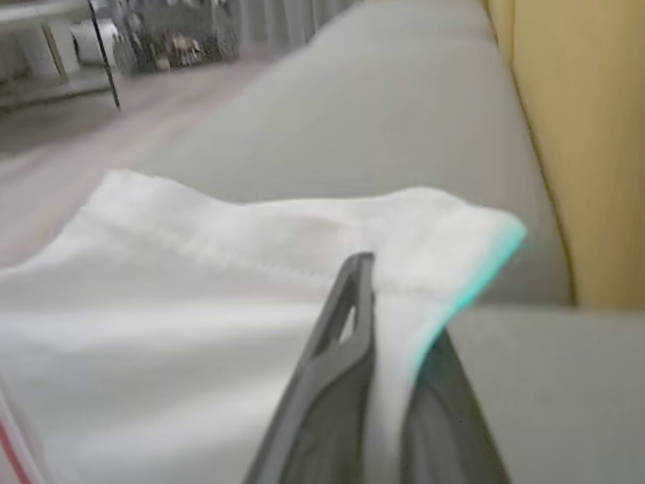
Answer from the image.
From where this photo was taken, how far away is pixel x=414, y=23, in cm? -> 165.1 centimeters
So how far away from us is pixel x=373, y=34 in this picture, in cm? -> 149.4 centimeters
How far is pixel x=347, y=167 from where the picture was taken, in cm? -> 64.0 centimeters
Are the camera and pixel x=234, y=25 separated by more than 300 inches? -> no
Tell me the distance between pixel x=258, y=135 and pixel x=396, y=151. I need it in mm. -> 204 millimeters
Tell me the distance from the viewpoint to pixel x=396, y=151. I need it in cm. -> 66.5 centimeters
